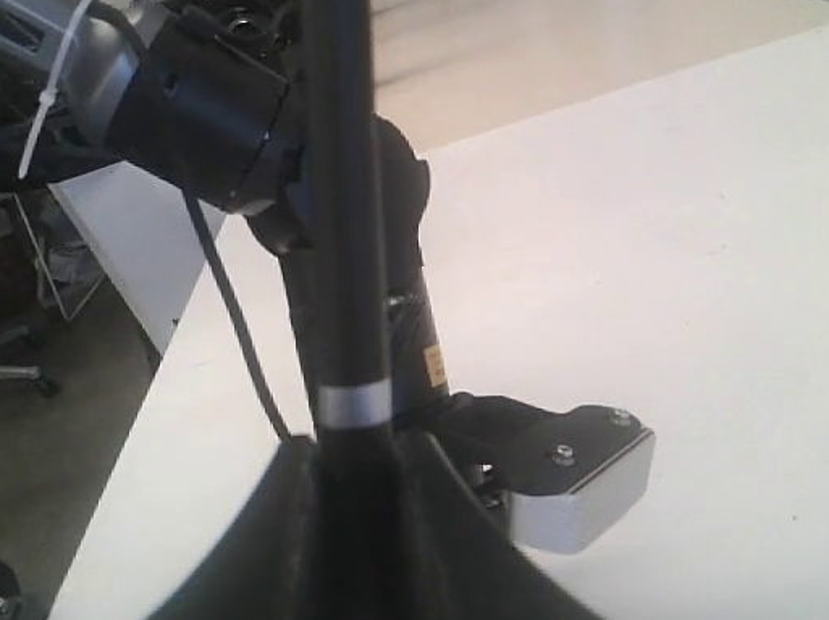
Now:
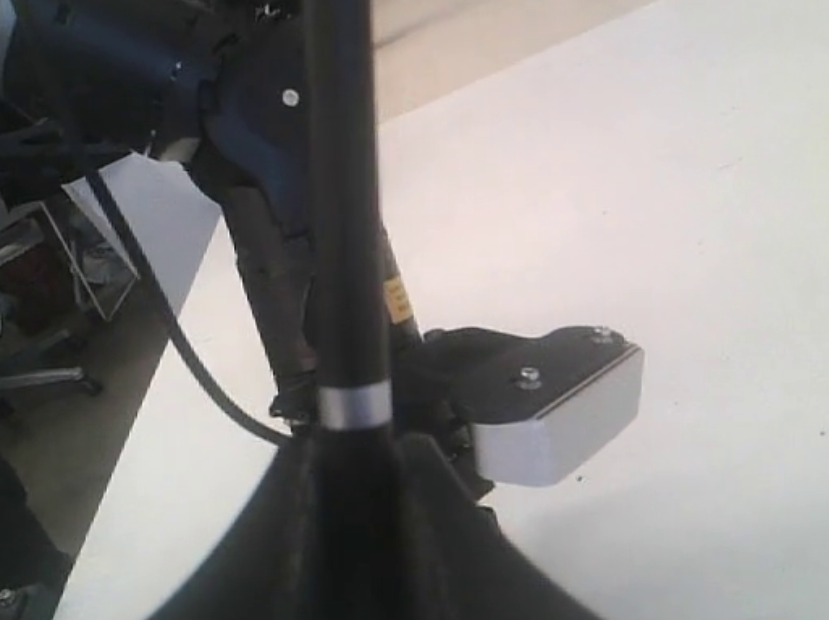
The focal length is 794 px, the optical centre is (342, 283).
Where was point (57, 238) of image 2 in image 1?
[26, 231]
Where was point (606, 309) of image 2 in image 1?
[600, 377]
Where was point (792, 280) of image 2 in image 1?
[774, 370]
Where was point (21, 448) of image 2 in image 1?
out of view
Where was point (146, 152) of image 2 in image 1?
[218, 204]
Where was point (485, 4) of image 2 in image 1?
[486, 58]
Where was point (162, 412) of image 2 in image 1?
[157, 431]
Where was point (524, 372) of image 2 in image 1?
[559, 449]
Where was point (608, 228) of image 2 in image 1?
[603, 298]
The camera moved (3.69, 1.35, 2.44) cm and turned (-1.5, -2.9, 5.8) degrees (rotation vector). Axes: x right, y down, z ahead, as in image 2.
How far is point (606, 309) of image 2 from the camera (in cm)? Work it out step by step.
In image 1: (600, 377)
Lens distortion: small
Corrected for the turn = (600, 377) rotated by (1.5, 2.9, -5.8) degrees = (652, 329)
Disparity in x = 652 − 606 = 46 px
Pixels from centre = 652 − 342 = 310 px
Depth = (focal length × move right − pixels from centre × move ahead) / disparity = (794 × 3.69 − 310 × 2.44) / 46 = (2929.86 − 756.4) / 46 = 2173.46 / 46 = 47.2 cm
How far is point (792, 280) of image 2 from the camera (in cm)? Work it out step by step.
In image 1: (774, 370)
Lens distortion: small
Corrected for the turn = (774, 370) rotated by (1.5, 2.9, -5.8) degrees = (832, 304)
Disparity in x = 832 − 792 = 40 px
Pixels from centre = 832 − 342 = 490 px
Depth = (focal length × move right − pixels from centre × move ahead) / disparity = (794 × 3.69 − 490 × 2.44) / 40 = (2929.86 − 1195.6) / 40 = 1734.26 / 40 = 43.4 cm
